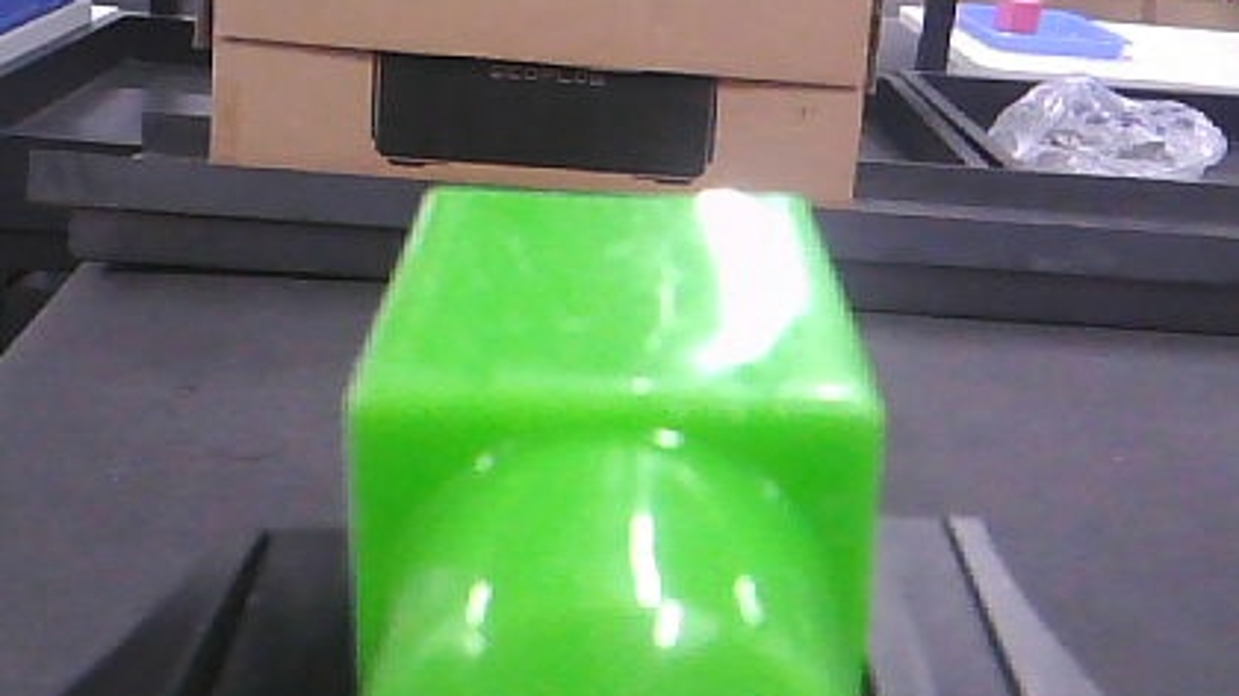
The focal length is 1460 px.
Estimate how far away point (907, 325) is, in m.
1.030
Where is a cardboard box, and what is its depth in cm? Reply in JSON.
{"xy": [420, 19], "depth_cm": 99.3}
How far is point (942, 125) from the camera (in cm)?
172.2
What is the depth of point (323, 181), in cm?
98.9
